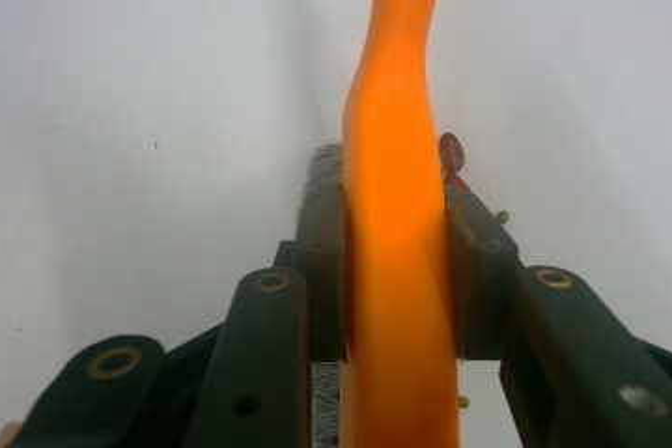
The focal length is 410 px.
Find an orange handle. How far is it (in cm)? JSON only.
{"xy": [400, 368], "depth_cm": 7.9}
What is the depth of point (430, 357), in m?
0.080
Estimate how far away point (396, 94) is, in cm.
8.5
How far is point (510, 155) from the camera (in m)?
0.175
